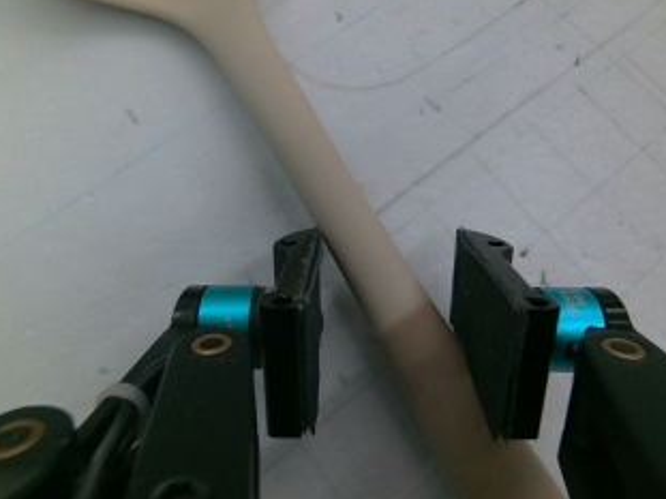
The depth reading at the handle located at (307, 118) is 12.3 cm.
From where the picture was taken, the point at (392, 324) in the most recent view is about 10.4 cm away.
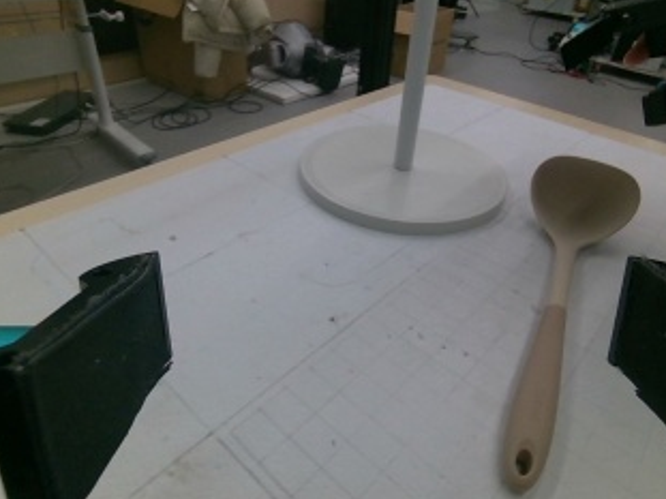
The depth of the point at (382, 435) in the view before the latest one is 10.6 cm.
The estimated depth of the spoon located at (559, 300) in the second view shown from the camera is 32.8 cm.
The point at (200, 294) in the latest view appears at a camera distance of 33.1 cm.
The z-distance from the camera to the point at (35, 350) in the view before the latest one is 11.1 cm.
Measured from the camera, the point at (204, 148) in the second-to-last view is 12.5 cm away.
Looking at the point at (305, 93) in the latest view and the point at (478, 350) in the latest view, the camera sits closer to the point at (478, 350) in the latest view.
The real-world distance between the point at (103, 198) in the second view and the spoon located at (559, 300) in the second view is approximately 39.2 cm.
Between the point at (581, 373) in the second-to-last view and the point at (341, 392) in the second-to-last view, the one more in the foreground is the point at (581, 373) in the second-to-last view.
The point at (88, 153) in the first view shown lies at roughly 12.5 cm from the camera.
